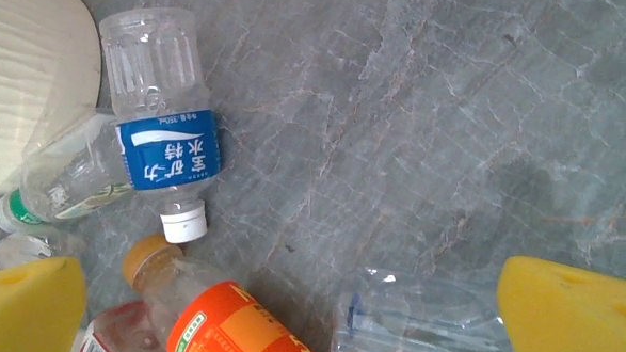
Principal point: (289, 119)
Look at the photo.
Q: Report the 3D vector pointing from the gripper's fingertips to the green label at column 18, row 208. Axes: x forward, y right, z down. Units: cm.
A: (25.7, -23.0, 4.1)
